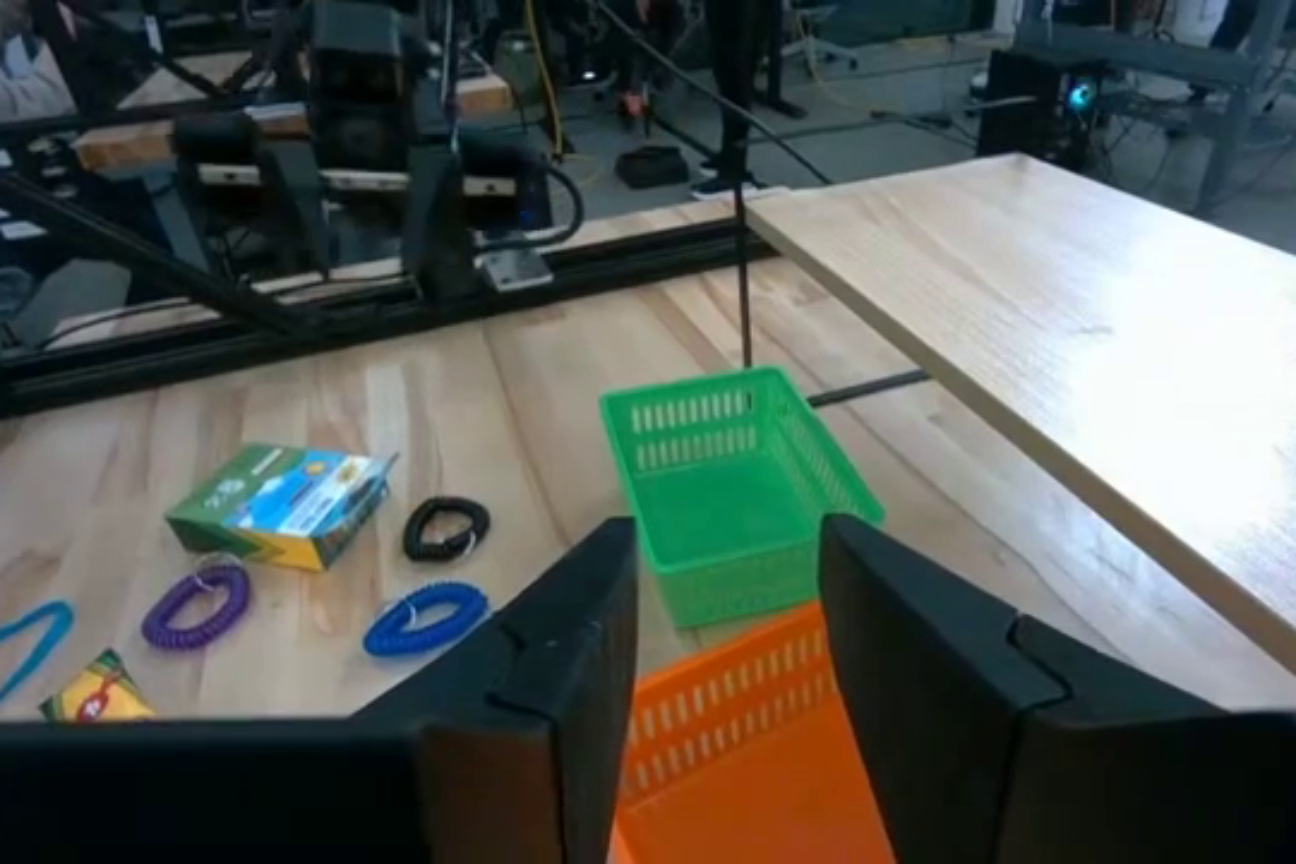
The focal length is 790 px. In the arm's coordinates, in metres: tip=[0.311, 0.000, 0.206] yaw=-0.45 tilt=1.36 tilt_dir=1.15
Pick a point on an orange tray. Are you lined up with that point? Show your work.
Orange tray: pixel (747, 790)
Where the gripper would land, going straight down: below the image
Error right in the image ≈ -0.004 m
Error up in the image ≈ 0.099 m
Image right, in the arm's axes = (cos(yaw), sin(yaw)) = (cos(-0.45), sin(-0.45)) = (0.900, -0.435)
Image up, in the arm's axes = (-sin(yaw), cos(yaw)) = (0.435, 0.900)
Move = error right · image right + error up · image up = -0.004 · (0.900, -0.435) + 0.099 · (0.435, 0.900) = (0.039, 0.091) m
Target = tip + move = (0.311, 0.000) + (0.039, 0.091) = (0.350, 0.091) m
Length of the move = √(0.039² + 0.091²) = 0.099 m
Lined up (within 0.02 m)? 0.099 ≥ 0.02, so no
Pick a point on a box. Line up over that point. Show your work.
Box: pixel (282, 505)
Where the gripper would land, going straight down: below the image
Error right in the image ≈ -0.252 m
Error up in the image ≈ 0.262 m
Image right, in the arm's axes = (cos(yaw), sin(yaw)) = (cos(-0.45), sin(-0.45)) = (0.900, -0.435)
Image up, in the arm's axes = (-sin(yaw), cos(yaw)) = (0.435, 0.900)
Move = error right · image right + error up · image up = -0.252 · (0.900, -0.435) + 0.262 · (0.435, 0.900) = (-0.113, 0.345) m
Target = tip + move = (0.311, 0.000) + (-0.113, 0.345) = (0.198, 0.345) m
Length of the move = √((-0.113)² + 0.345²) = 0.363 m
Lined up before moving (within 0.02 m)? 0.363 ≥ 0.02, so no
